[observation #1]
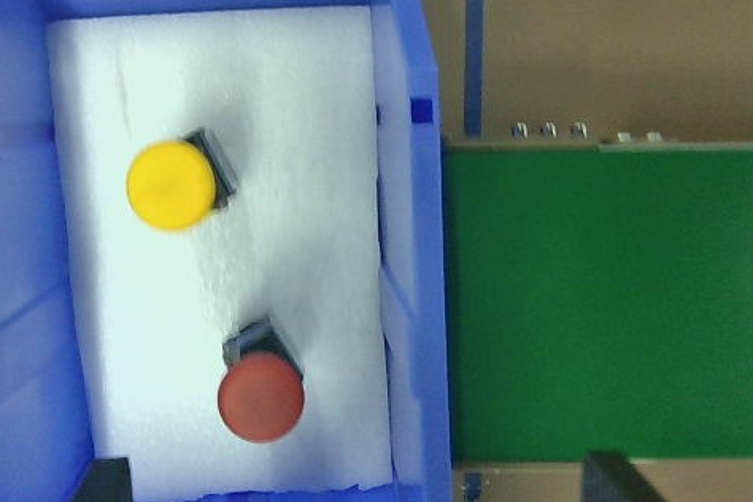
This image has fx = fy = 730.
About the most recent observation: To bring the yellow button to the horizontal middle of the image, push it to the right.
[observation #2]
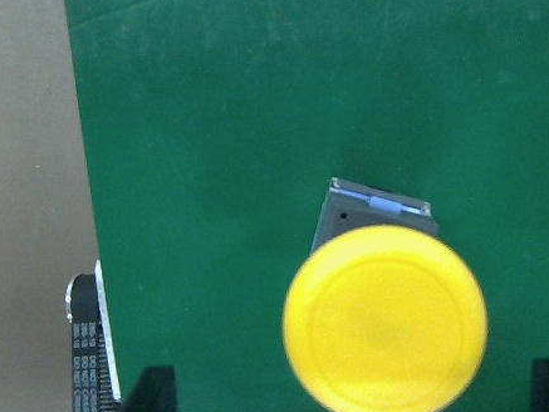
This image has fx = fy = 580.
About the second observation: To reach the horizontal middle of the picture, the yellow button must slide left.
